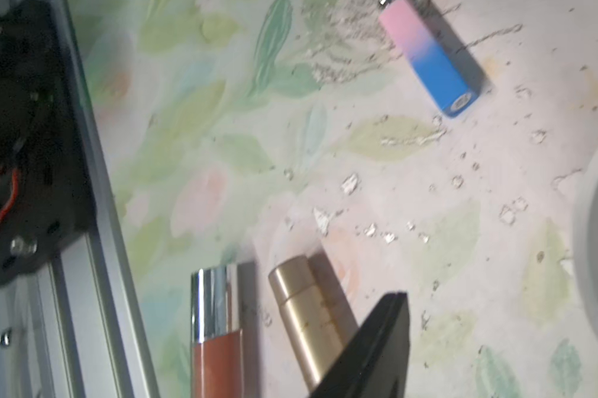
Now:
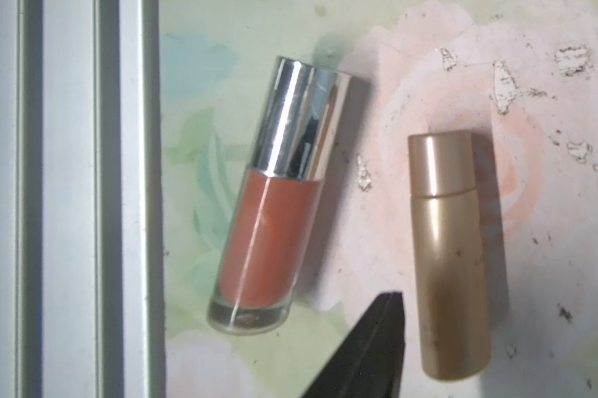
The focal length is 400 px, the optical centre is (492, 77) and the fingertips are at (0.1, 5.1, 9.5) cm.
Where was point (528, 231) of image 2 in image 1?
[361, 293]
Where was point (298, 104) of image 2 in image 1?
[208, 293]
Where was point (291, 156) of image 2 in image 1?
[210, 323]
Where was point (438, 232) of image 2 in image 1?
[296, 319]
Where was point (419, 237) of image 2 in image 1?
[288, 329]
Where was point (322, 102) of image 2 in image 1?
[222, 285]
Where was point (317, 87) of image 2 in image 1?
[217, 278]
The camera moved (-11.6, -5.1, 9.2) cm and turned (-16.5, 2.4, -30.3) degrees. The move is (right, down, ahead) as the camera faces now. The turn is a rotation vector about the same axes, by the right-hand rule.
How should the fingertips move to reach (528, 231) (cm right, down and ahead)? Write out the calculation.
Match in image 1: (361, 293)
Lens distortion: small
Corrected for the turn = (361, 293) rotated by (16.5, -2.4, 30.3) degrees = (296, 78)
Parallax in x = 296 − 528 = -232 px
Pixels from centre = 296 − 492 = -196 px
Depth = (focal length × move right − pixels from centre × move ahead) ÷ parallax = (400 × (-11.6) − (-196) × 9.2) ÷ (-232) = (-4640 − (-1803.2)) ÷ (-232) = -2836.8 ÷ (-232) = 12.2 cm
Right of the camera ≈ 1.1 cm
Down from the camera ≈ 4.4 cm
Offset = (right, down, depth) − fingertips = (1.1, 4.4, 12.2) − (0.1, 5.1, 9.5) = (1.0, -0.7, 2.7) cm
If I closed now, would that point be between the fingertips? no
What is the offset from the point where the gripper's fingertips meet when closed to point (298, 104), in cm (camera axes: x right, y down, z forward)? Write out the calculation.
Match in image 1: (208, 293)
Lens distortion: small
Corrected for the turn = (208, 293) rotated by (16.5, -2.4, 30.3) degrees = (158, 4)
Parallax in x = 158 − 298 = -140 px
Pixels from centre = 158 − 492 = -334 px
Depth = (focal length × move right − pixels from centre × move ahead) ÷ parallax = (400 × (-11.6) − (-334) × 9.2) ÷ (-140) = (-4640 − (-3072.8)) ÷ (-140) = -1567.2 ÷ (-140) = 11.2 cm
Right of the camera = (x − centre x) × depth ÷ focal length = (298 − 492) × 11.2 ÷ 400 = -5.4 cm
Down from the camera = (y − centre y) × depth ÷ focal length = (104 − 77) × 11.2 ÷ 400 = 0.8 cm
Offset = (right, down, depth) − fingertips = (-5.4, 0.8, 11.2) − (0.1, 5.1, 9.5) = (-5.5, -4.3, 1.7) cm
If I closed now, would that point be between the fingertips? no
